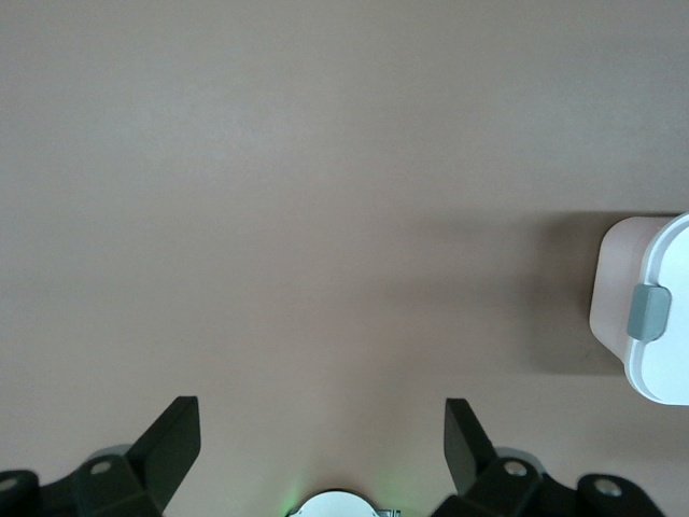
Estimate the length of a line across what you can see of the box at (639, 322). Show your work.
Physical span ≈ 22.4 cm
Opposite edges: (639, 217), (639, 391)
Span in pixels = 391 − 217 = 174 px
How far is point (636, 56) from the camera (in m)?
0.55
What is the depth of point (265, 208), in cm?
60.5
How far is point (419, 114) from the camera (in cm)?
57.4
